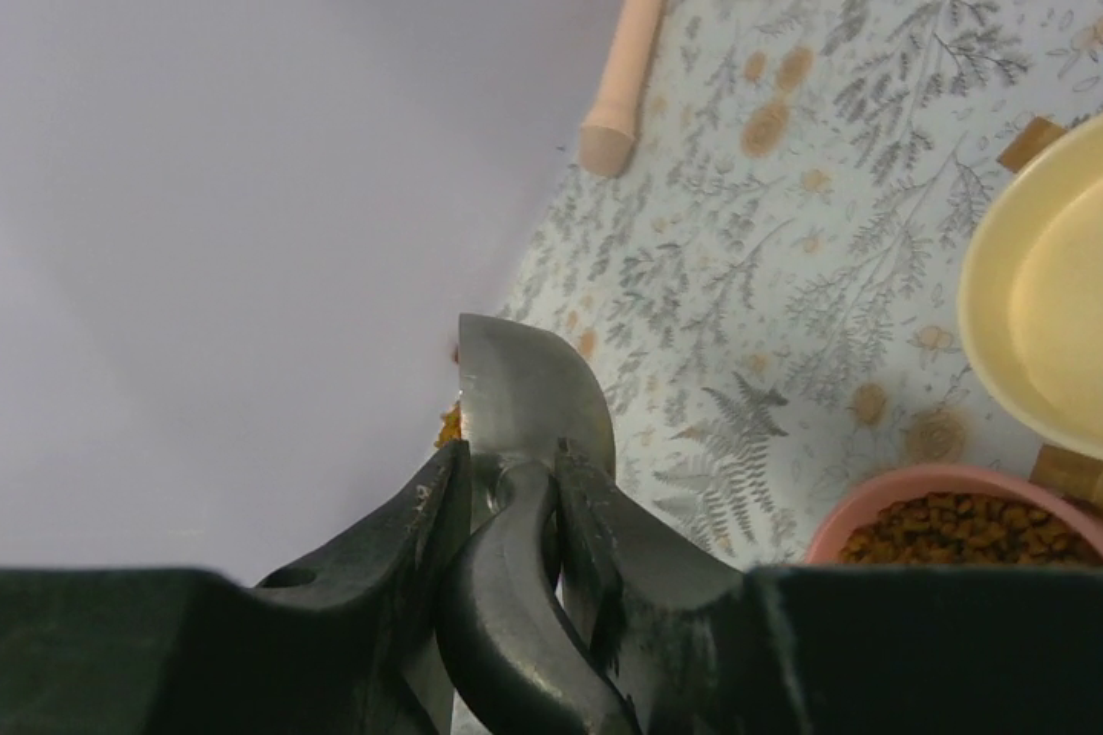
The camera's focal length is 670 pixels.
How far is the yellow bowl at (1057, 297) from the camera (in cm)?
24.8
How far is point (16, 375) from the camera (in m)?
0.648
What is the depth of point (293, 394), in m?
0.760
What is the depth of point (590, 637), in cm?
9.0
